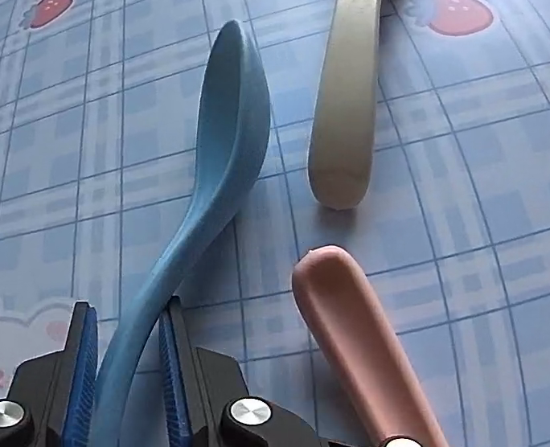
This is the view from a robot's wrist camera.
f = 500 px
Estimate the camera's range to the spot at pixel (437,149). 13 centimeters
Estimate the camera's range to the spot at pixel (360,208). 13 centimeters
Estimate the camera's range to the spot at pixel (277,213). 14 centimeters
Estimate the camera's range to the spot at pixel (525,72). 14 centimeters
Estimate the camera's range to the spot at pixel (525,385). 10 centimeters
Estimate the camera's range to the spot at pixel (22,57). 19 centimeters
